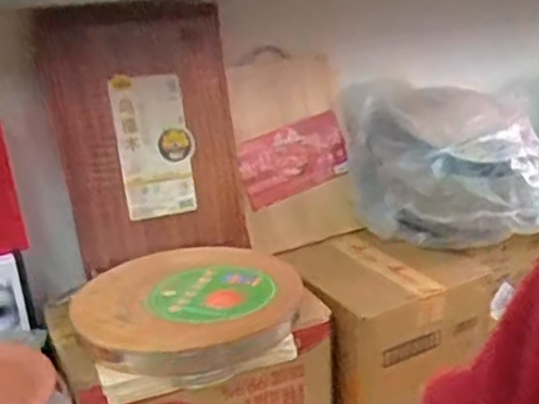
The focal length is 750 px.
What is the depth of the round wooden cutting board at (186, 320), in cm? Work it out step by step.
Edge pixels: (68, 308), (299, 308)
Real span ~ 37.1 cm
Span in pixels = 299 - 68 = 231 px
Depth = focal length * real span / span in pixels = 750 * 37.1 / 231 = 120.5 cm
